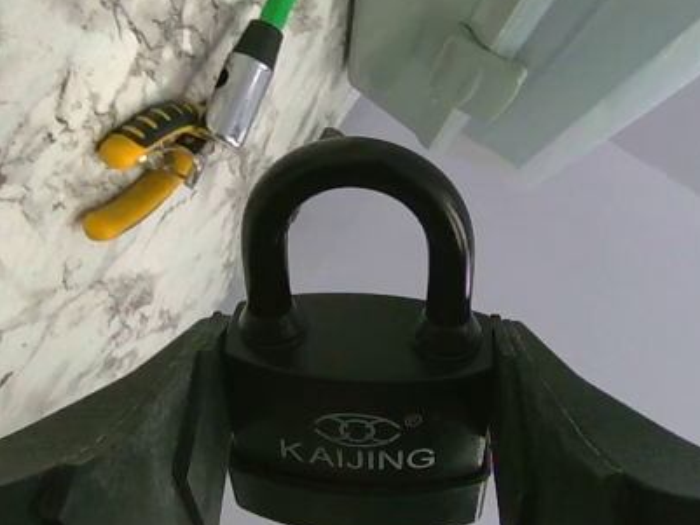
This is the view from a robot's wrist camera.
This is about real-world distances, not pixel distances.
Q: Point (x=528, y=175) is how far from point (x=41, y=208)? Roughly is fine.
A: roughly 46 centimetres
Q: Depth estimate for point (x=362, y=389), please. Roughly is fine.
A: roughly 13 centimetres
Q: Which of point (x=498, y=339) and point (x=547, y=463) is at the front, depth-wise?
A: point (x=547, y=463)
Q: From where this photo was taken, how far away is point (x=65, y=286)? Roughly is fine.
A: roughly 32 centimetres
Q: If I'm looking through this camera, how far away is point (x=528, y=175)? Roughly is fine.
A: roughly 62 centimetres
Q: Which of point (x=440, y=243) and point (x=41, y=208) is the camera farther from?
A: point (x=41, y=208)
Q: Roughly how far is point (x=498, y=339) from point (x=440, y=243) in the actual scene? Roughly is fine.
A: roughly 2 centimetres
